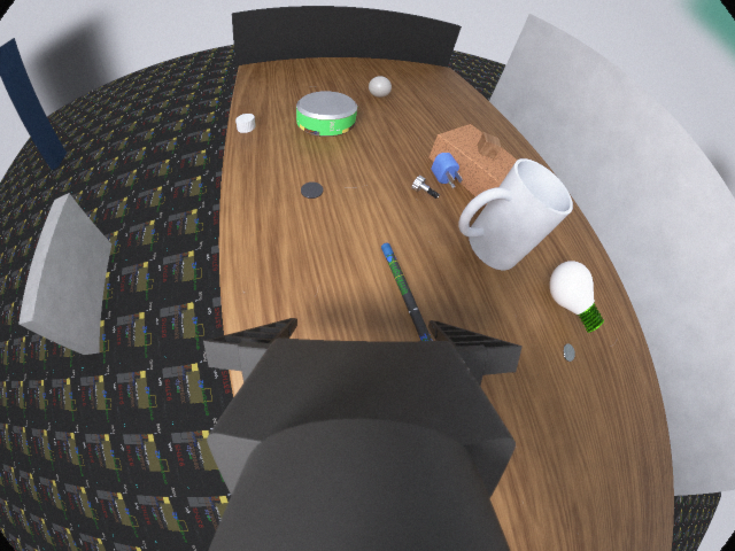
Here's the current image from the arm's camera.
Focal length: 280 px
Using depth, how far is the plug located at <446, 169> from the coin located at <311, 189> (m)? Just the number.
0.158
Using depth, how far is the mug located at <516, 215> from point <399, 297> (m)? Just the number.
0.130
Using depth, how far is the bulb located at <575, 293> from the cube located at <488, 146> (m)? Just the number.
0.202
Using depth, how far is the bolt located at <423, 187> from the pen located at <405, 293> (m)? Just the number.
0.136
